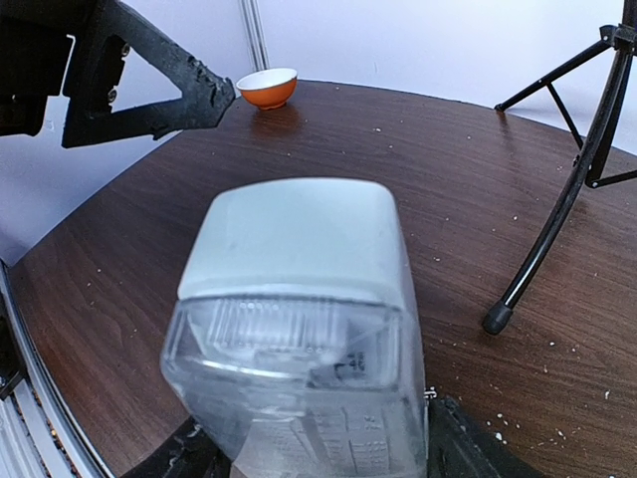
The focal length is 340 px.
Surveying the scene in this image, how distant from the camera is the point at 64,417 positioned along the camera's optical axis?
21.3 cm

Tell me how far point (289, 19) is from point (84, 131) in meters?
0.696

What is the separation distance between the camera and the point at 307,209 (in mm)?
72

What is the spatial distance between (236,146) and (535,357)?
0.484 metres

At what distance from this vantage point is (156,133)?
109 mm

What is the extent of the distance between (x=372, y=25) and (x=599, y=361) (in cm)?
63.8

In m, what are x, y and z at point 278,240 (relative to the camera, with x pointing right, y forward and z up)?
(-0.009, 0.068, -0.001)

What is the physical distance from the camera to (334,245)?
0.065m

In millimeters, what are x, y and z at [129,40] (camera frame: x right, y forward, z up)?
(-72, 96, 73)

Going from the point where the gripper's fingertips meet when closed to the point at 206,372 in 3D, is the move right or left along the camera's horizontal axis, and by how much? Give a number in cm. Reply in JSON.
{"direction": "left", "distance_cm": 2.3}

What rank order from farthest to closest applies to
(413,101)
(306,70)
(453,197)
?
(306,70) → (413,101) → (453,197)

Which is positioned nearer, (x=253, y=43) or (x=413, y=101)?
(x=413, y=101)

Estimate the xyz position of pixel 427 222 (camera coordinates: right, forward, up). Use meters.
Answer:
(0.108, 0.339, 0.014)

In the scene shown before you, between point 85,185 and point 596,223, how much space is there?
2.596ft

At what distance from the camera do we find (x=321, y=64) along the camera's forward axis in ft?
2.236

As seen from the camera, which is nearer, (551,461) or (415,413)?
(415,413)

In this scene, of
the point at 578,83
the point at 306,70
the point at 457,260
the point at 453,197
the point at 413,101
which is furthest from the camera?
the point at 306,70

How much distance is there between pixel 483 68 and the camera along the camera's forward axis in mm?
495

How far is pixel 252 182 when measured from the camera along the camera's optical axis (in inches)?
16.93

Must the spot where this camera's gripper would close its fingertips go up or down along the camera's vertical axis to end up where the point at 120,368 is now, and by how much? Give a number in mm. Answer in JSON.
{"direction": "down", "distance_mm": 64}

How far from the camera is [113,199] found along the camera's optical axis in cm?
45.5

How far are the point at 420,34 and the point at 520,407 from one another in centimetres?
59.1

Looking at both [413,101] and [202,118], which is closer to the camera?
[202,118]

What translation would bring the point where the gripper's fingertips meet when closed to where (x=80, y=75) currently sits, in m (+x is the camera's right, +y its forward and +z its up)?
(-0.101, 0.010, 0.120)

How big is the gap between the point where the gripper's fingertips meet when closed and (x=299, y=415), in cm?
3.9

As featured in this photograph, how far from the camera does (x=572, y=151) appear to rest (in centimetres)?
41.0
